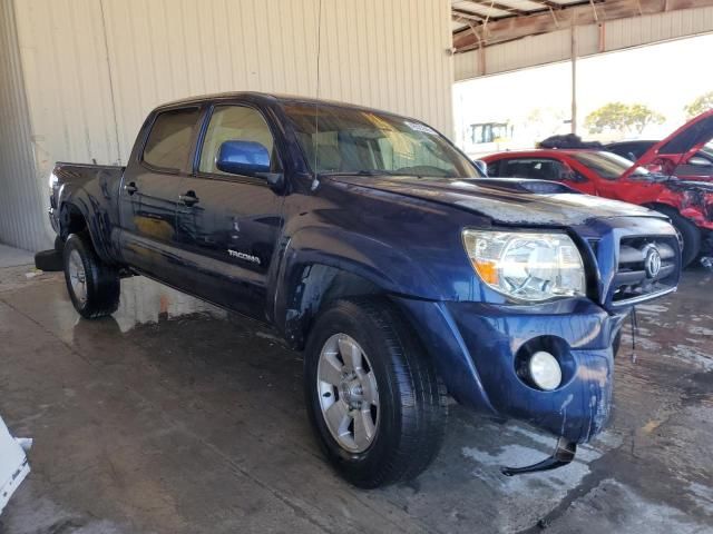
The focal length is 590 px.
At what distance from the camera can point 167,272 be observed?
4.01 meters

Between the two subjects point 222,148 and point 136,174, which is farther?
point 136,174

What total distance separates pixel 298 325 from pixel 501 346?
1.14 m

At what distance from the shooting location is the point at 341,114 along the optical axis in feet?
11.9

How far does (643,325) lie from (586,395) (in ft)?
10.7

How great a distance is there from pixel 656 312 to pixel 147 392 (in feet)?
14.4

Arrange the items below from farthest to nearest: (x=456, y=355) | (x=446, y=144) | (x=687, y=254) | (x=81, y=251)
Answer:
(x=687, y=254), (x=81, y=251), (x=446, y=144), (x=456, y=355)

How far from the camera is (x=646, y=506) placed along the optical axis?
2443 mm

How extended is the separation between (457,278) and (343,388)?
78 centimetres

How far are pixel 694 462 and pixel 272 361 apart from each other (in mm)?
2629

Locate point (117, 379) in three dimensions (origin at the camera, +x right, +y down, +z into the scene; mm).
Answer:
(-1564, 740, 3865)

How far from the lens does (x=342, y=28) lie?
10711mm

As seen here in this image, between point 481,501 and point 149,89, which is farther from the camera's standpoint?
point 149,89

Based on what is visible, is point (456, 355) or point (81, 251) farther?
point (81, 251)

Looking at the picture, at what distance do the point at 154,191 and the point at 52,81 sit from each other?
16.7 feet

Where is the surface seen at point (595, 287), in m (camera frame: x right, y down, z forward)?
(0.92, 0.08, 2.26)

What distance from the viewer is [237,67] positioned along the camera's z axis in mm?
9477

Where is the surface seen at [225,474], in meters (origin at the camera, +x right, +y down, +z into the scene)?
(-0.61, 0.96, 2.73)

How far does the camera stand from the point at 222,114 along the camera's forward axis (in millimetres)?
3717

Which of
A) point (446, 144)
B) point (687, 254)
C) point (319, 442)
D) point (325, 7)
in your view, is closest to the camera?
point (319, 442)

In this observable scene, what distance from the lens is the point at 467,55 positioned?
21.3 meters

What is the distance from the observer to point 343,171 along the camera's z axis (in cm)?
313

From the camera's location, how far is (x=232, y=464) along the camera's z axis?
9.25 ft
